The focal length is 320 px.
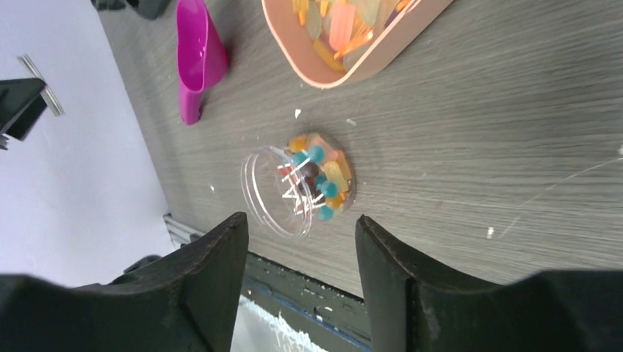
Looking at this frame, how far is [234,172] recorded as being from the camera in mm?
442

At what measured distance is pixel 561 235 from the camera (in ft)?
0.552

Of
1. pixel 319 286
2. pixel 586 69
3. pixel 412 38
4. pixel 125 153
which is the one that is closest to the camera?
pixel 586 69

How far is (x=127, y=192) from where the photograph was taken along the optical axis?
0.798 metres

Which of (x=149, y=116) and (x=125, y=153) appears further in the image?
(x=125, y=153)

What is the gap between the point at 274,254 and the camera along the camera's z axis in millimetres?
435

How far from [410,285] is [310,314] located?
0.375 m

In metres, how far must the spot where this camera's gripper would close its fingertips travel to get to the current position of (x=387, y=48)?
0.105

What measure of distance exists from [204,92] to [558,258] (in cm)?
40.7

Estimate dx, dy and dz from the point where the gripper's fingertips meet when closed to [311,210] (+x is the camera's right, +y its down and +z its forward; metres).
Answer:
(0.006, 0.009, 0.134)

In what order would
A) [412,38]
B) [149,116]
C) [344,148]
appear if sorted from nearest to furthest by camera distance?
[412,38] → [344,148] → [149,116]

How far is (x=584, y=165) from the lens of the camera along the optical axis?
151 mm

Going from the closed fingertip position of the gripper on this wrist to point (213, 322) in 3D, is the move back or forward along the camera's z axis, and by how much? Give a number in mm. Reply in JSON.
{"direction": "back", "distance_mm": 56}

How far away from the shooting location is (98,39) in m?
0.743

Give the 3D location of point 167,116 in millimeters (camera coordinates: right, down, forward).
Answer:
(-250, -114, 566)

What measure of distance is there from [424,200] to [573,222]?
8.4 cm

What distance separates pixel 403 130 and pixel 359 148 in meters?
0.044

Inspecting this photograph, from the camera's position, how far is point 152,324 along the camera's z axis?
2.25 inches

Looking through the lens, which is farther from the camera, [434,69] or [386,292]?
[434,69]

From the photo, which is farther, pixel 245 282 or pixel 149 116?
pixel 149 116

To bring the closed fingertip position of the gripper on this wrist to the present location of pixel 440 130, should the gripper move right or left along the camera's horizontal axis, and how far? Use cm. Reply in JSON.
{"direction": "right", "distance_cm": 8.7}

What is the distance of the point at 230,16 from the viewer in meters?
0.324

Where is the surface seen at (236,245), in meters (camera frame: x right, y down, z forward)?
(-0.027, 0.025, 0.123)

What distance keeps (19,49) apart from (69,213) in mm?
360

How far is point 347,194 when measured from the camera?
0.891ft

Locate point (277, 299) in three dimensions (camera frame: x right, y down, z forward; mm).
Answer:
(-45, 178, 470)

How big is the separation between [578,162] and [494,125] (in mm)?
42
